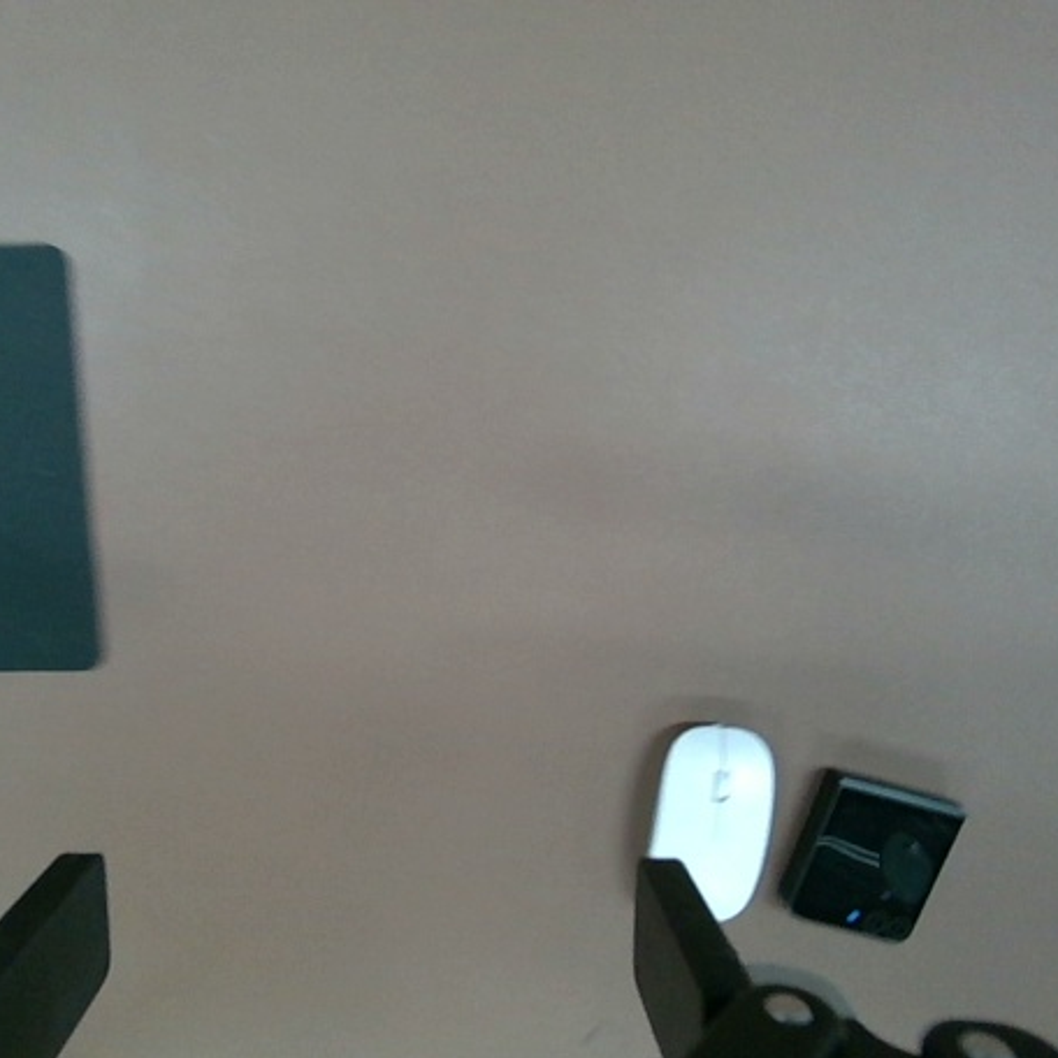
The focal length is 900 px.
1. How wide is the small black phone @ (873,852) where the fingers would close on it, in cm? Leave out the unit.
7.7
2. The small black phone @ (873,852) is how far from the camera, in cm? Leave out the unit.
47.8
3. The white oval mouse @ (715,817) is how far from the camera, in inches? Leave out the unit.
18.0
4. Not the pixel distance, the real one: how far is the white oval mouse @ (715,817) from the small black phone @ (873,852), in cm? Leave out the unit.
9.8
